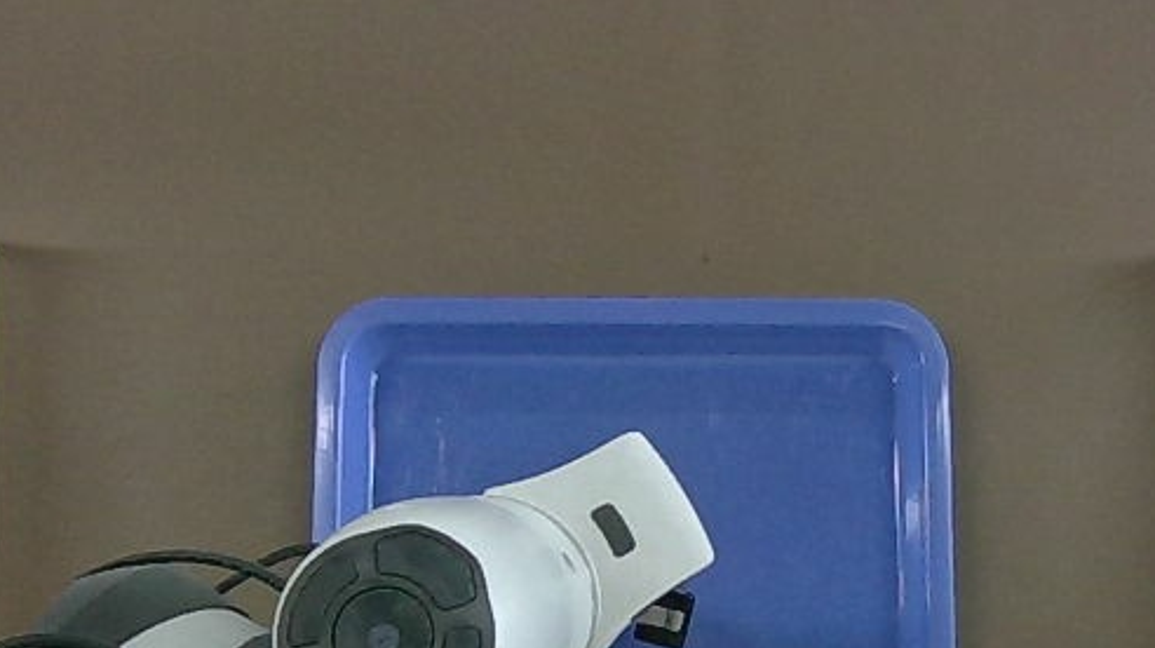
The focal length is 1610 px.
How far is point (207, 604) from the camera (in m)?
0.59
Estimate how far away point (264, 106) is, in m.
0.92
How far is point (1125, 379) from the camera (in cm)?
89.4
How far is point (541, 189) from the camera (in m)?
0.91
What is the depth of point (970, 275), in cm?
90.2
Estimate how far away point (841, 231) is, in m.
0.91
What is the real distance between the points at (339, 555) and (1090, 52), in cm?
60.6
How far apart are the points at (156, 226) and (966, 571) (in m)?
0.49
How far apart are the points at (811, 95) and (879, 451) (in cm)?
21.3
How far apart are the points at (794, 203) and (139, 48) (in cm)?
38.6
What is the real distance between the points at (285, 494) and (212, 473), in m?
0.04
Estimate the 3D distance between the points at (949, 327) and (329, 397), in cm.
34.2
